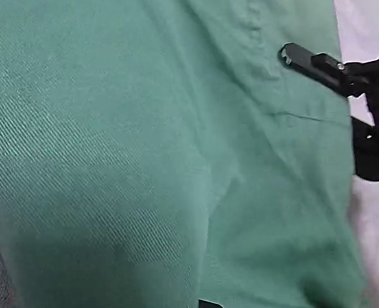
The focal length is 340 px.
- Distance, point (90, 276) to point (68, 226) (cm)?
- 1.2 centimeters
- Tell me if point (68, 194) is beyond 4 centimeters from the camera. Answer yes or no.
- Yes
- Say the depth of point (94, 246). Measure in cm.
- 7.0 centimeters
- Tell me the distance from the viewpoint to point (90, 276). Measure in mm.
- 69 millimeters
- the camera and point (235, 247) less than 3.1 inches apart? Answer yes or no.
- No
